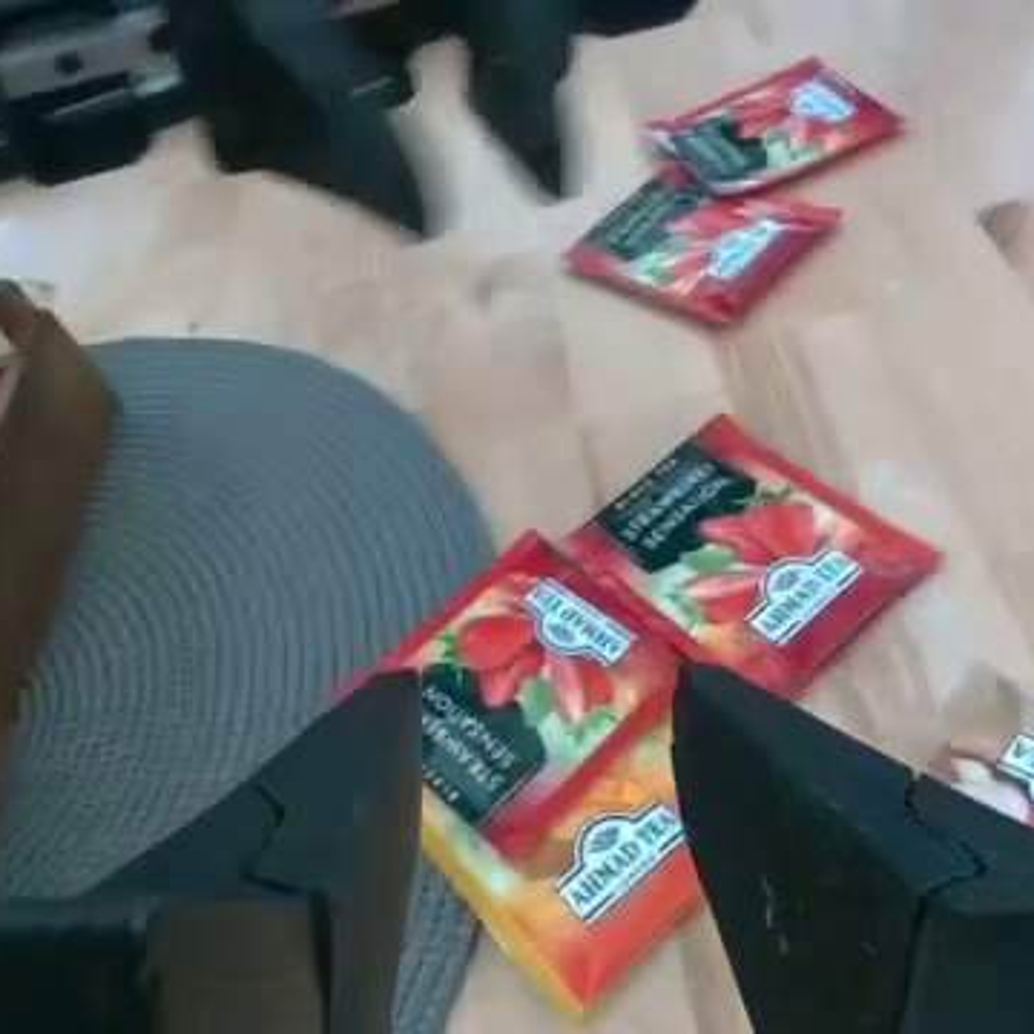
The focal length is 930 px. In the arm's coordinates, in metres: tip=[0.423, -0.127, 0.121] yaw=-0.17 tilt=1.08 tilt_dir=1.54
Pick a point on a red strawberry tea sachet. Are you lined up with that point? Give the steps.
Red strawberry tea sachet: at (544, 670)
Where the gripper would land if lowered vertically: (644, 976)
Error right in the image ≈ -0.015 m
Error up in the image ≈ 0.072 m
Image right, in the arm's axes = (cos(yaw), sin(yaw)) = (cos(-0.17), sin(-0.17)) = (0.986, -0.169)
Image up, in the arm's axes = (-sin(yaw), cos(yaw)) = (0.169, 0.986)
Move = error right * image right + error up * image up = -0.015 * (0.986, -0.169) + 0.072 * (0.169, 0.986) = (-0.003, 0.074) m
New position = tip + move = (0.423, -0.127) + (-0.003, 0.074) = (0.420, -0.053) m
Distance to move = sqrt((-0.003)^2 + 0.074^2) = 0.074 m
Lined up (within 0.02 m)? 0.074 >= 0.02, so no
